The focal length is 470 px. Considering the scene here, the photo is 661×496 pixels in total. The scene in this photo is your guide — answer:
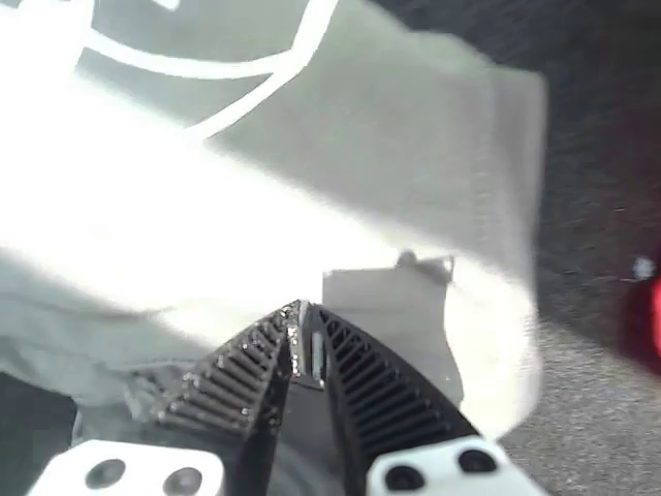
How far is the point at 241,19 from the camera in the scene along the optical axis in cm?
13.2

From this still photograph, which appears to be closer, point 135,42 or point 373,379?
point 373,379

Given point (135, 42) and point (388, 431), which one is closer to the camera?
point (388, 431)

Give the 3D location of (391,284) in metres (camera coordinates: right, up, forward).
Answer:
(0.023, -0.015, 0.165)

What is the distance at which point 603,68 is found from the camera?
13.4 cm

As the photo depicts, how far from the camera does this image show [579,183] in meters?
0.147

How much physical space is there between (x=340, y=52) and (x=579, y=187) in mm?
85

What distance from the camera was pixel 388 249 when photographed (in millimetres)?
160

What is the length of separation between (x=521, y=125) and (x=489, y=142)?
0.033 feet

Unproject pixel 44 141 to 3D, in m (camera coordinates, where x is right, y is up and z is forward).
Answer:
(-0.090, 0.032, 0.151)

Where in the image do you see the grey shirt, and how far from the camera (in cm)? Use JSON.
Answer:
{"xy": [310, 187], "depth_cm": 15.3}

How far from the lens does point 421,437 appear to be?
90 mm

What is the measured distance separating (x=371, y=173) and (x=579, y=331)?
9.6cm

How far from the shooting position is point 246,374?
107mm

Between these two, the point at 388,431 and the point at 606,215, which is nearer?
the point at 388,431

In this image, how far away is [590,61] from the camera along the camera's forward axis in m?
0.133

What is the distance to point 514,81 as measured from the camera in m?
0.137
